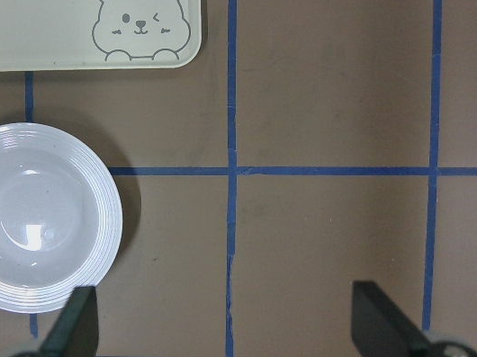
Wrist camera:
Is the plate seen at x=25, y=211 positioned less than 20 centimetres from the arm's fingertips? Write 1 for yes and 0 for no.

0

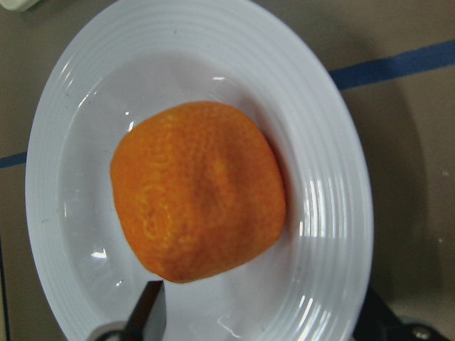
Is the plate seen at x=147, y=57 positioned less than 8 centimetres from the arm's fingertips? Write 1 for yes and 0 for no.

0

